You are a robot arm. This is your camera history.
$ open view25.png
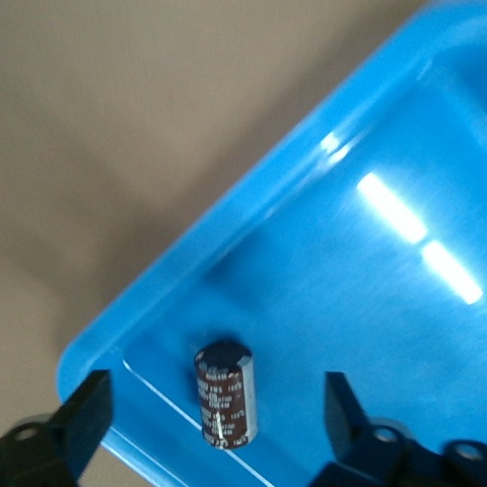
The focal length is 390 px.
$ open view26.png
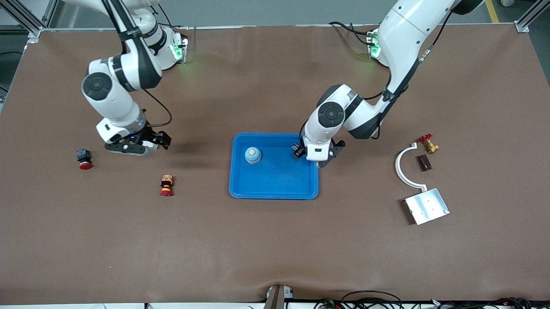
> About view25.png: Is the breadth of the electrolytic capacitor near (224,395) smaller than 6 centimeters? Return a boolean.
True
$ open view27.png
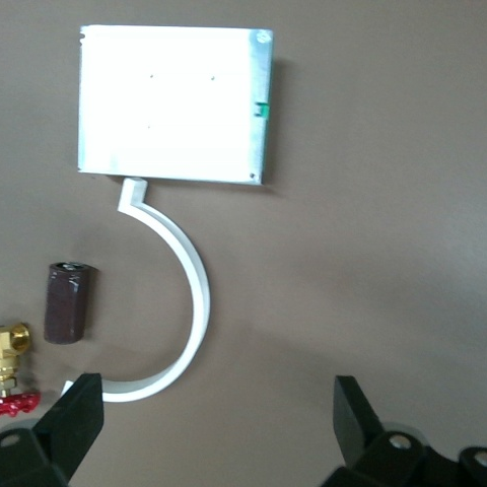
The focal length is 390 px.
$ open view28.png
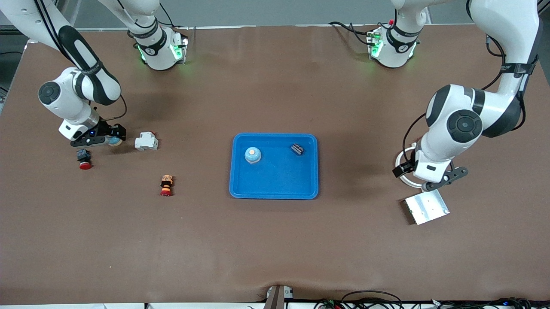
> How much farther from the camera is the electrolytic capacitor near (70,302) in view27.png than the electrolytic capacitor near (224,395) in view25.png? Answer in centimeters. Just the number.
11.4
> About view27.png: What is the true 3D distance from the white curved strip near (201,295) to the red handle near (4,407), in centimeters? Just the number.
18.3
